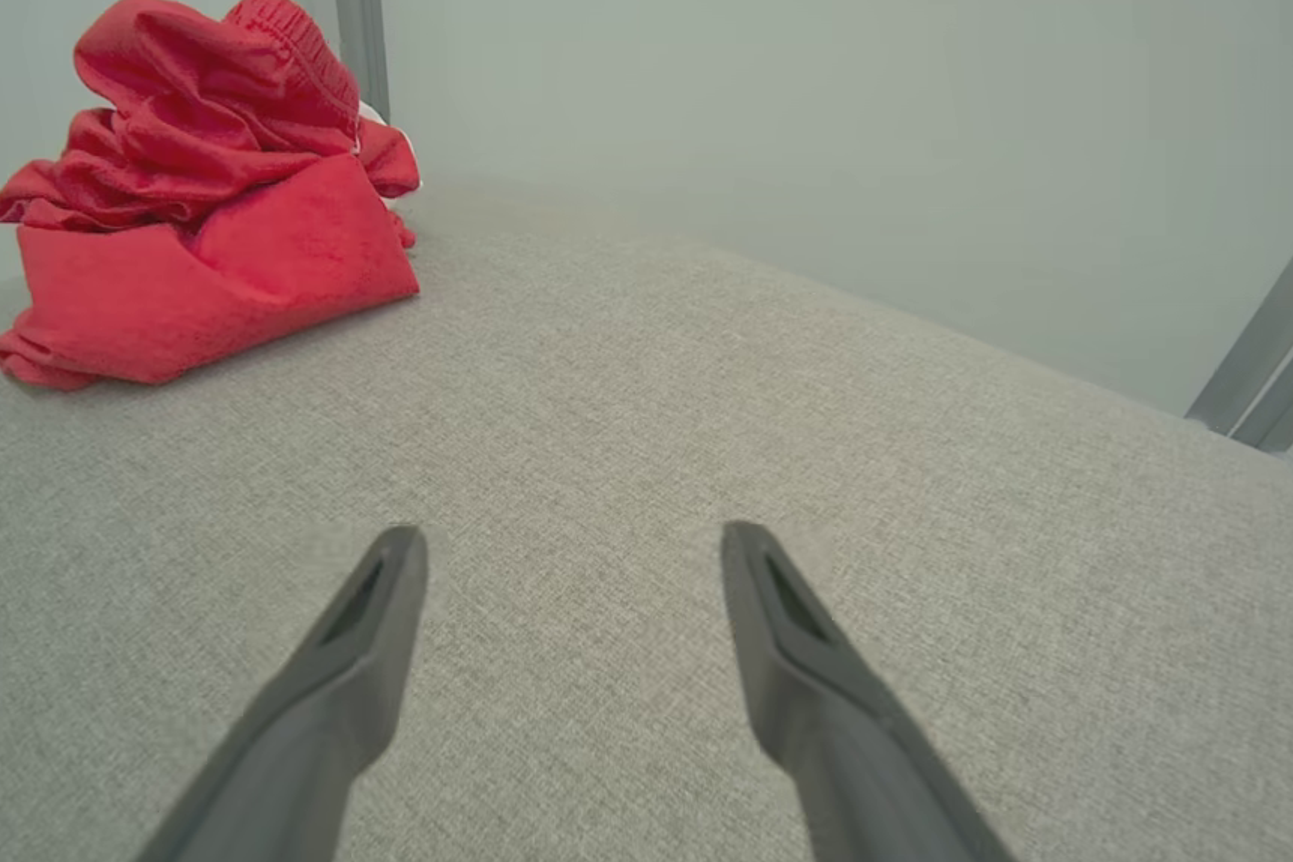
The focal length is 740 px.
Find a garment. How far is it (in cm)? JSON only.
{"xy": [215, 232], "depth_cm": 31.9}
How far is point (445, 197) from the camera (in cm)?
50.1
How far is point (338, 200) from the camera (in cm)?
33.2
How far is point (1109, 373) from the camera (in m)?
0.60
